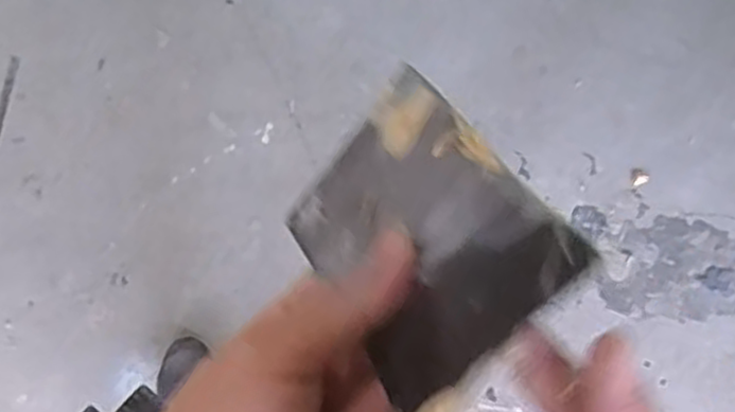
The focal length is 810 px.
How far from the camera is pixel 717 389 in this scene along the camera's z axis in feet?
4.136

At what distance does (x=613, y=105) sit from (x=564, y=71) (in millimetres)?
101

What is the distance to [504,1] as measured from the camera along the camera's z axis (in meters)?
1.426

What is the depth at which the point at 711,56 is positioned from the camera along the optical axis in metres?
1.404

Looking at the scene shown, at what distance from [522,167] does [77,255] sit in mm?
756

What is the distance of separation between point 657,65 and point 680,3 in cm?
12.9

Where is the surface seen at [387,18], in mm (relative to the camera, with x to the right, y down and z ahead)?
(35, -328, 1422)

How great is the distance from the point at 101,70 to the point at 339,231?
1.254 metres

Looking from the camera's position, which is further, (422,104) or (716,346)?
(716,346)

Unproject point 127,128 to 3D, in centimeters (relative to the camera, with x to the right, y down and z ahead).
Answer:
(-41.4, -13.4, 140.4)

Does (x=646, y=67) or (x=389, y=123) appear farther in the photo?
(x=646, y=67)

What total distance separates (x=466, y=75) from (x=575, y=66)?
0.641 feet

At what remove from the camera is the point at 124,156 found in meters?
1.396

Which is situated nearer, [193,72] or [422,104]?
[422,104]

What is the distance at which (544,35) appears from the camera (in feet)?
4.640

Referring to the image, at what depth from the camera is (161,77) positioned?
4.671 feet

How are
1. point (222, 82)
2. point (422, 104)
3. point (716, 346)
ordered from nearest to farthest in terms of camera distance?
point (422, 104), point (716, 346), point (222, 82)

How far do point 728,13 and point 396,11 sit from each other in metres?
0.584

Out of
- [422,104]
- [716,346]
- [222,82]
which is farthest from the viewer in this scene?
[222,82]

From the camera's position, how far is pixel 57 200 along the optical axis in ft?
4.501

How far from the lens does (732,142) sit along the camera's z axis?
4.469 ft

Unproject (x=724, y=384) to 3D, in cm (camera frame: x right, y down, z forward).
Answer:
(55.6, 27.9, 126.4)

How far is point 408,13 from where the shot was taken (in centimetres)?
141.7
